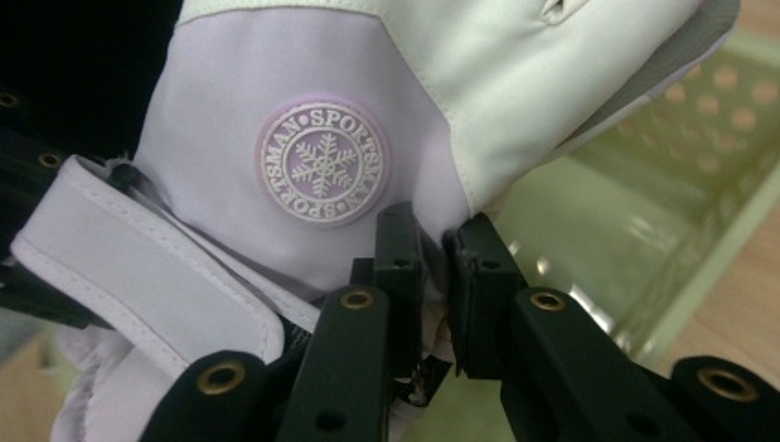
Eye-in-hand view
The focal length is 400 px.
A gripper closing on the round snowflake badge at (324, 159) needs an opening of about 2.8 cm.
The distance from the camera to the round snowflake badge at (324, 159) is 9.1 cm.
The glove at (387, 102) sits 9.2 cm from the camera.
